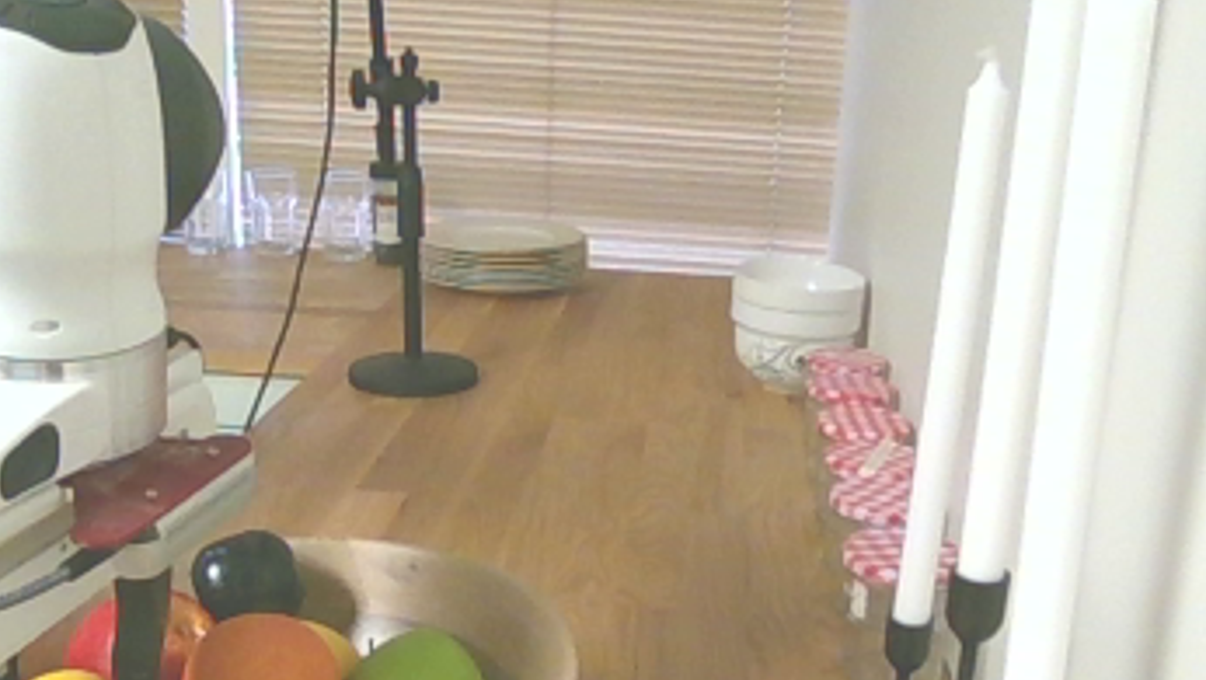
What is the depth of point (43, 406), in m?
0.510
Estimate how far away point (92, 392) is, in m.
0.524
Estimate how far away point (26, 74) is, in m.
0.473
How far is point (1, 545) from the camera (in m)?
0.530
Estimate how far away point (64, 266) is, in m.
0.503
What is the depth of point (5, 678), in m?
0.559
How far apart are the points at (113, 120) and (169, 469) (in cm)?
18.8
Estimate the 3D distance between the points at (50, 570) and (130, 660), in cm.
11.4
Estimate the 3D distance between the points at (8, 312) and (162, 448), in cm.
12.7
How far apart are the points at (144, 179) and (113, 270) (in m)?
0.036
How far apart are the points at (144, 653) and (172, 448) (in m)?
0.107
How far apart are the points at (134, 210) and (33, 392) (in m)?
0.079
